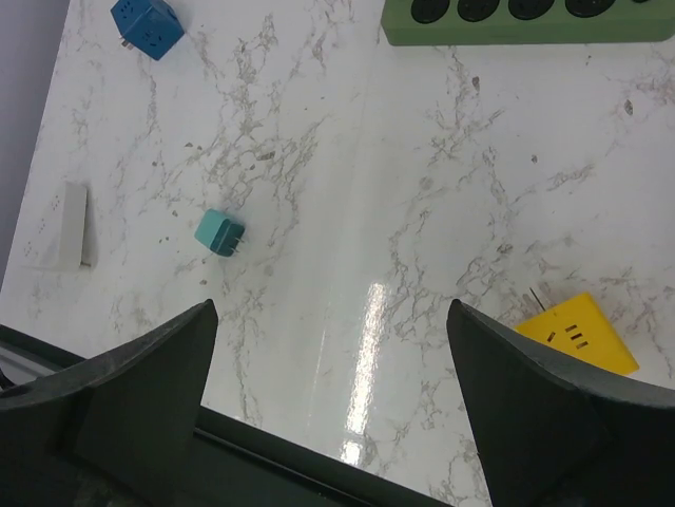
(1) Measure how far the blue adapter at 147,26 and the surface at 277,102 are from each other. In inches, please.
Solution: 8.7 inches.
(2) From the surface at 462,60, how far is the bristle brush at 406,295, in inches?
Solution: Not found.
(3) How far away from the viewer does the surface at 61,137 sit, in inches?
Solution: 25.9 inches.
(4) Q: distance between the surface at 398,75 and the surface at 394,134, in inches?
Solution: 2.5 inches.
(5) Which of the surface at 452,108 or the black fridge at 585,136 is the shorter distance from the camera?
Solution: Not in frame.
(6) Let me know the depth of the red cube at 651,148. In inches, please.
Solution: Red cube not visible.
